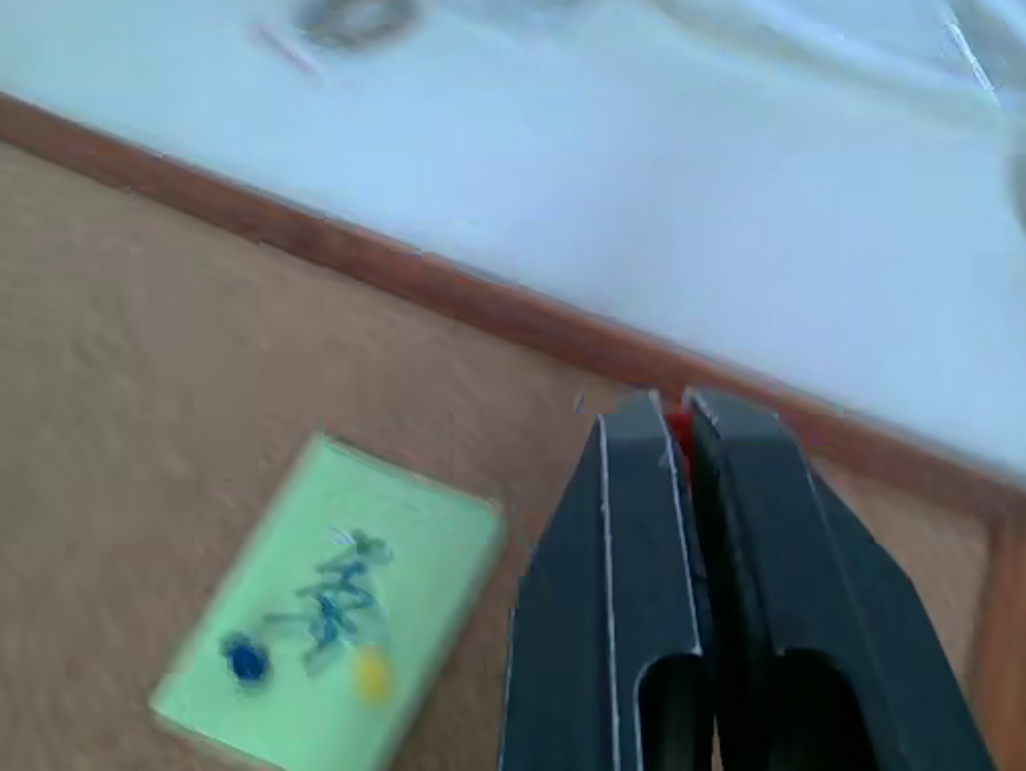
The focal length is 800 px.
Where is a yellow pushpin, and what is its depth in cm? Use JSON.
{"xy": [374, 676], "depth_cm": 17.4}
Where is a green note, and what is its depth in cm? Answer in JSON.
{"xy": [402, 544], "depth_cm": 19.4}
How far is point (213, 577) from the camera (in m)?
0.187
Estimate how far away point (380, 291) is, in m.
0.241
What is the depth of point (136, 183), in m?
0.264
